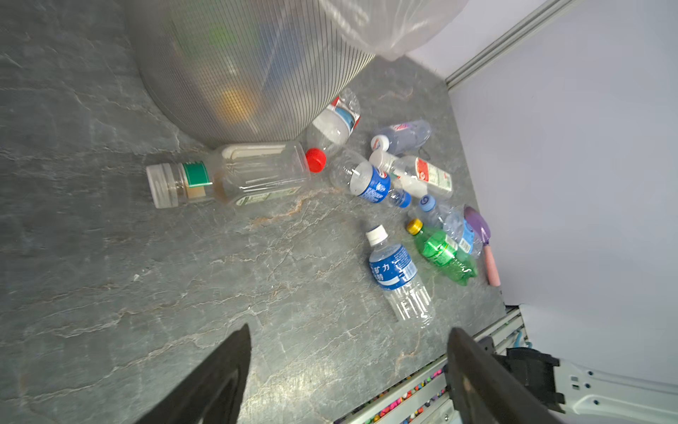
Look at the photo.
The camera defines the axes x right, y down, z forward. What's the position of the green bottle relative to it in inches? 7.1, 2.7, 18.2
What is the camera-relative position of the blue label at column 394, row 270, in inches, with the axes x right, y down, z forward? 3.0, 3.4, 14.2
